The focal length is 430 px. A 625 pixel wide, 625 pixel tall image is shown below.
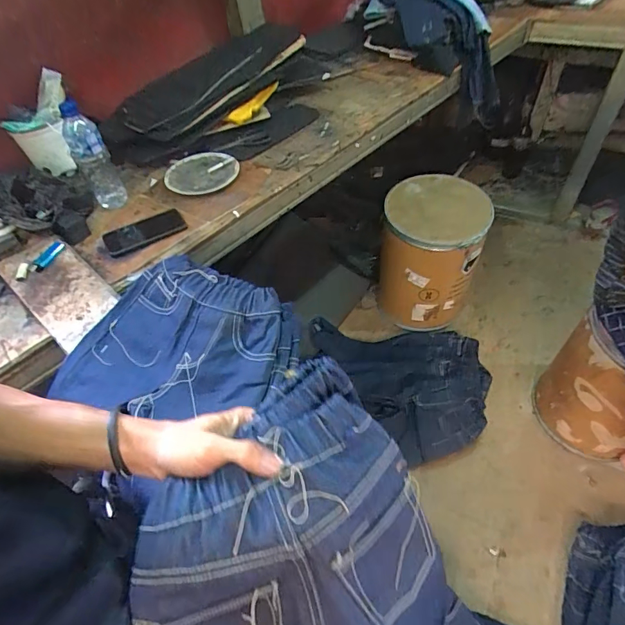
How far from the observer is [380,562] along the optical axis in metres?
0.380

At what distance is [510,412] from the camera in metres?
1.482

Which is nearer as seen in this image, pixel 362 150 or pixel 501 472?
pixel 362 150

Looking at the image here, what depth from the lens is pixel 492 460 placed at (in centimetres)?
140.7

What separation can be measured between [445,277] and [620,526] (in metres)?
0.876

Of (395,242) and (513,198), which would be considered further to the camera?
(513,198)

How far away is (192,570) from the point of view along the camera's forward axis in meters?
0.340

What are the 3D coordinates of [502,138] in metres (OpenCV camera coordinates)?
(0.966, -0.885, 2.184)

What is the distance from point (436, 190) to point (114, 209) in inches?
39.00

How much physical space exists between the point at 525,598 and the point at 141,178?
1.479 meters

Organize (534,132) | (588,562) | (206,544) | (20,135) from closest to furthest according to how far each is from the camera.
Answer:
(206,544)
(20,135)
(588,562)
(534,132)

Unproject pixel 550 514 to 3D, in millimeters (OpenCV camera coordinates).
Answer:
(715, 606, 1292)

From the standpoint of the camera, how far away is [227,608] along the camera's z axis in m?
0.353

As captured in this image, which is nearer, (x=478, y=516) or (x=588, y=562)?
(x=588, y=562)

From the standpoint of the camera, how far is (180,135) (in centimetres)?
106.0

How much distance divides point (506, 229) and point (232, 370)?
6.192ft

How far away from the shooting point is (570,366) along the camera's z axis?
1245 mm

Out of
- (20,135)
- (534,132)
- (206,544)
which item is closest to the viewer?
(206,544)

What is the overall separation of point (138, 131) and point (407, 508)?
1048 millimetres

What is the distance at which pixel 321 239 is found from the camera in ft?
5.831

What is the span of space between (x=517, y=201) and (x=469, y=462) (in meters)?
1.381

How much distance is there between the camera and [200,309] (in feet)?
2.006

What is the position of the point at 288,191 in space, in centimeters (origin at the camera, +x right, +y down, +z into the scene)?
(-5.8, -28.8, 102.4)
